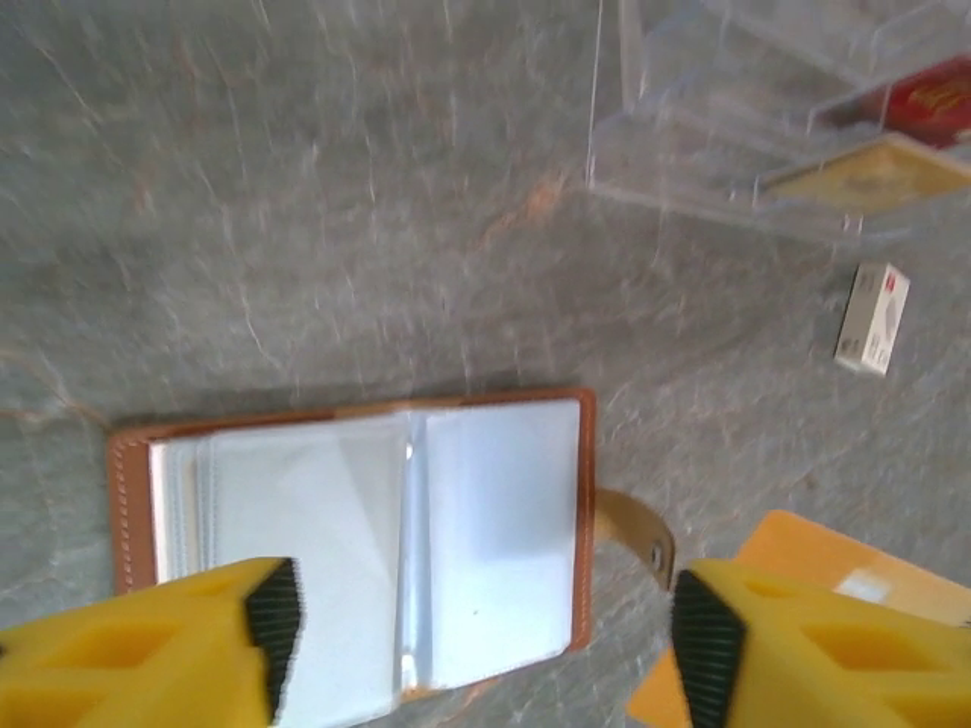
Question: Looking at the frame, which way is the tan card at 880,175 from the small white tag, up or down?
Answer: up

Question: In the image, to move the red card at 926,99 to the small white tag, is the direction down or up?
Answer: down

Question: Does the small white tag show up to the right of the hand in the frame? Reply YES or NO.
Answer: YES

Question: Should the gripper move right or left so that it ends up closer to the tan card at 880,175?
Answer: right

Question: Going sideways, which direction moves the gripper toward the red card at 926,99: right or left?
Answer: right

